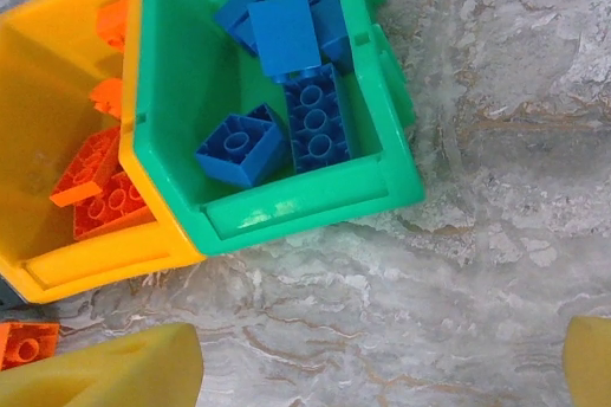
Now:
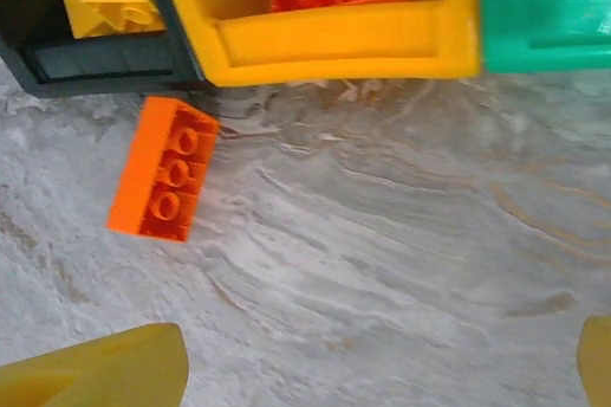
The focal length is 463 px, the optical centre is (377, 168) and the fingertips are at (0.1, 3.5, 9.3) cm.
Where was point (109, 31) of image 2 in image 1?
out of view
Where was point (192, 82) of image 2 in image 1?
[20, 305]
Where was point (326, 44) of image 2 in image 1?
[101, 261]
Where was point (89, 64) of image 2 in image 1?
out of view
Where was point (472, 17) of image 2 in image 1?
[179, 228]
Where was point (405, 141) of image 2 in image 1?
[187, 308]
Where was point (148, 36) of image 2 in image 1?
out of view
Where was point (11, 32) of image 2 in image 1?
out of view
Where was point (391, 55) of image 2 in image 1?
[144, 259]
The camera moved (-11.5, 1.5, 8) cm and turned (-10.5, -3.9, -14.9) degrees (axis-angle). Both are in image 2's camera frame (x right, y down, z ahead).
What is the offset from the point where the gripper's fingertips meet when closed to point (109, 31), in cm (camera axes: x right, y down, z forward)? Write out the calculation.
Match in image 1: out of view, so can't triangulate
Depth by eye: about 24.1 cm
Right of the camera: about -14.1 cm
Down from the camera: about -7.2 cm
Offset = (right, down, depth) - fingertips = (-14.1, -7.2, 24.1) - (0.1, 3.5, 9.3) = (-14.2, -10.7, 14.8) cm
Between the fingers? no
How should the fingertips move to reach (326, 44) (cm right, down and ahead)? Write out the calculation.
Match in image 1: (101, 261)
Lens distortion: small
Corrected for the turn = (101, 261) rotated by (10.5, 3.9, 14.9) degrees = (140, 108)
Disparity in x = 140 - 326 = -186 px
Pixels from centre = 140 - 377 = -237 px
Depth = (focal length * move right - pixels from centre * move ahead) / disparity = (463 * (-11.5) - (-237) * 8) / (-186) = (-5324.5 - (-1896)) / (-186) = -3428.5 / (-186) = 18.4 cm
Right of the camera = (x - centre x) * depth / focal length = (326 - 377) * 18.4 / 463 = -2.0 cm
Down from the camera = (y - centre y) * depth / focal length = (44 - 168) * 18.4 / 463 = -4.9 cm
Offset = (right, down, depth) - fingertips = (-2.0, -4.9, 18.4) - (0.1, 3.5, 9.3) = (-2.1, -8.4, 9.1) cm
Between the fingers? no
